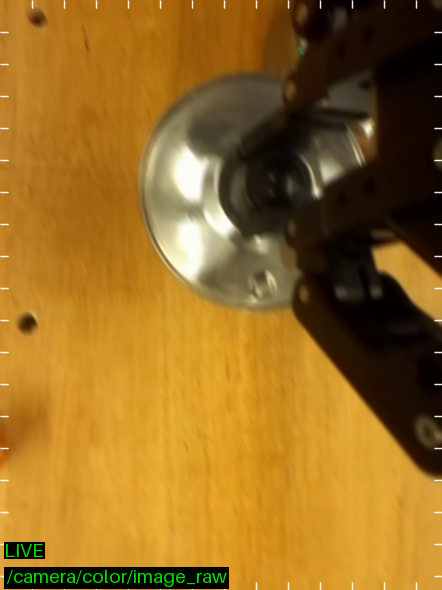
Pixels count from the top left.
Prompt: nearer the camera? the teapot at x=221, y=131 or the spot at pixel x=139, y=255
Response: The teapot at x=221, y=131

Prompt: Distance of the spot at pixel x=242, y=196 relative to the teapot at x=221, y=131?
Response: ~0.028 meters

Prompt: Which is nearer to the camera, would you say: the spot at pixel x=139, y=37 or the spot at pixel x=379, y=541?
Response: The spot at pixel x=139, y=37

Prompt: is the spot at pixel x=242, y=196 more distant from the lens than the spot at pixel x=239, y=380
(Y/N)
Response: N

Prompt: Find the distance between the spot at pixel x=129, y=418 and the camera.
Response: ~0.254 meters

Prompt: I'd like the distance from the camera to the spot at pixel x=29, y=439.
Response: ~0.242 meters

